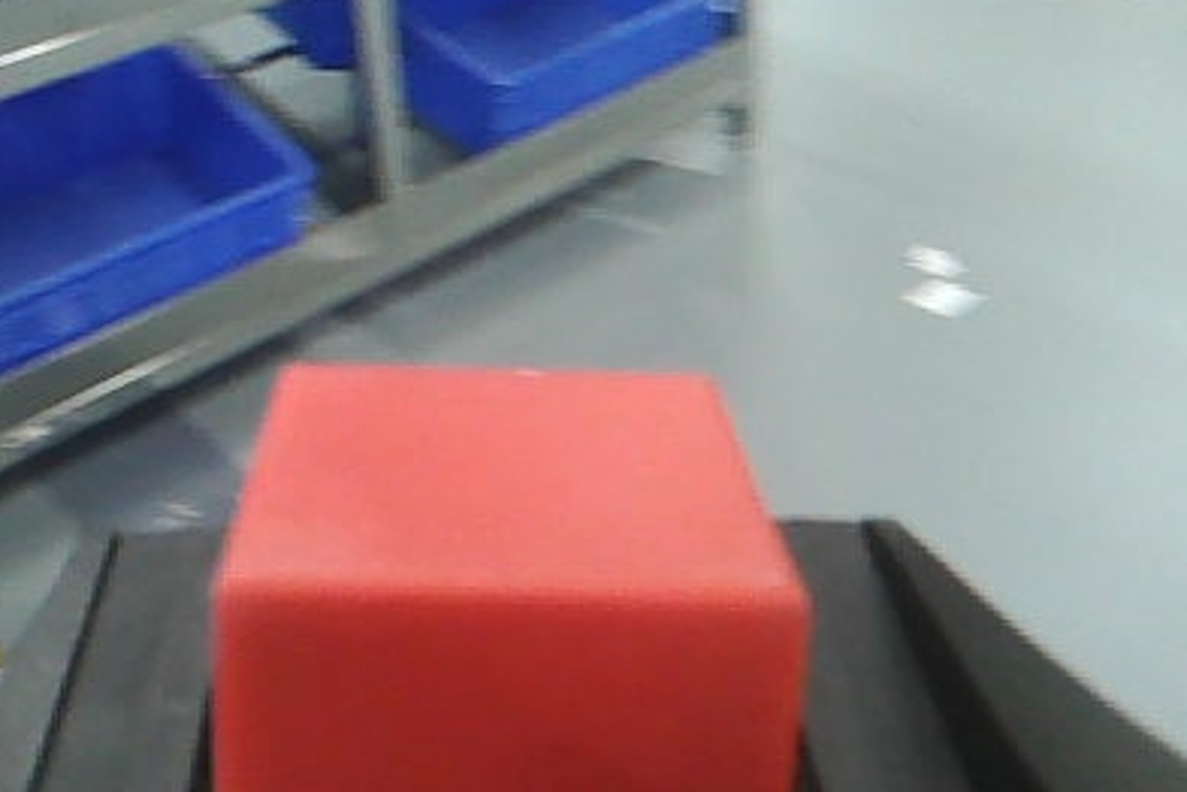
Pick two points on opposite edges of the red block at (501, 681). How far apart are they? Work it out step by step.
True span: about 3.2 cm
Opposite edges: (215, 681), (801, 681)
Apparent span = 801 - 215 = 586 px
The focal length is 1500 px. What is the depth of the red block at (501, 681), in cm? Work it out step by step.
Depth = focal length * true span / apparent span = 1500 * 3.2 / 586 = 8.2 cm
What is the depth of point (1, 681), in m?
0.090
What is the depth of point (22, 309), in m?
1.390
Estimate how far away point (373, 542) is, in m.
0.087
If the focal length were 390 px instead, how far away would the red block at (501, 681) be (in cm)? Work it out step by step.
Depth = focal length * true span / apparent span = 390 * 3.2 / 586 = 2.1 cm
